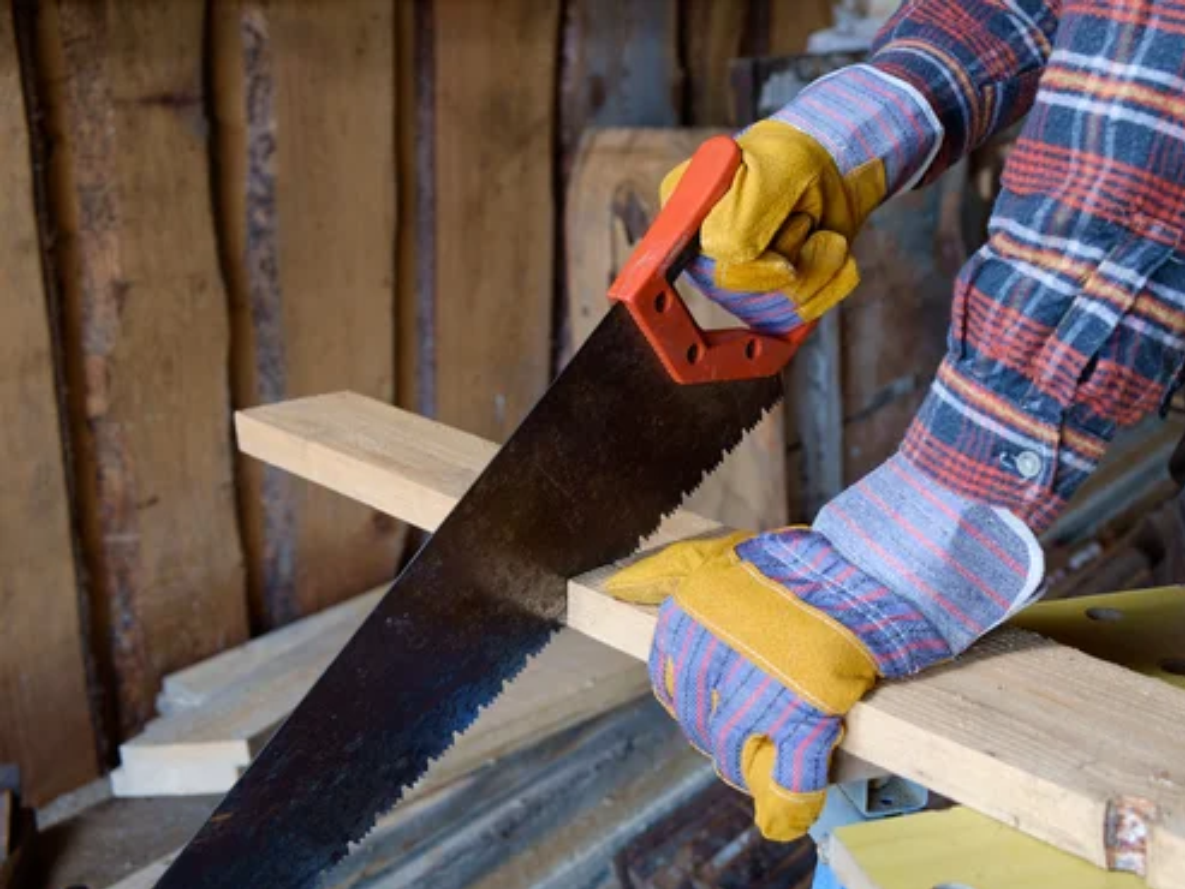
closest between the striped glove cuff at [868, 123] and the work glove at [823, 625]: the work glove
the red plastic handle grip real width: 0.12 meters
d(the striped glove cuff at [868, 123], the red plastic handle grip at [671, 308]): 0.17 meters
